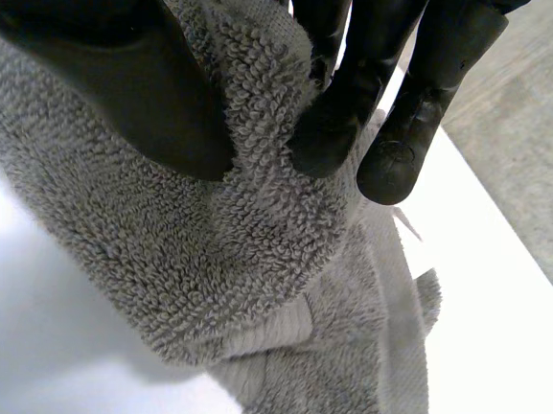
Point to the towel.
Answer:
[205,257]

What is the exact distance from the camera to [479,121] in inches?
22.83

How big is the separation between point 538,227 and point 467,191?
0.13m

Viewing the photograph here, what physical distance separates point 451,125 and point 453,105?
0.098 ft

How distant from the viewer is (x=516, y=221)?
56.0cm

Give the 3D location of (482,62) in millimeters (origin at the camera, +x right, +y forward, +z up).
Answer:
(310, 570, 217)

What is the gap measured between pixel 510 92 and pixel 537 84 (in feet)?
0.11

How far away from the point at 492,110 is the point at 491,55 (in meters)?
0.08

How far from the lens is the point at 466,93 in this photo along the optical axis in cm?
59.0

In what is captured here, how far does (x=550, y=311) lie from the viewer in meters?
0.47

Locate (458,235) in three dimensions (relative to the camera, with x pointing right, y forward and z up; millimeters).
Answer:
(200, 417, -31)

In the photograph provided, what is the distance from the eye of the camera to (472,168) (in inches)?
23.30

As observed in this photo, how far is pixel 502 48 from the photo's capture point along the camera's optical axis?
0.55 m

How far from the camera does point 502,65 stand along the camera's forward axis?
553 millimetres

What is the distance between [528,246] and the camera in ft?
1.81
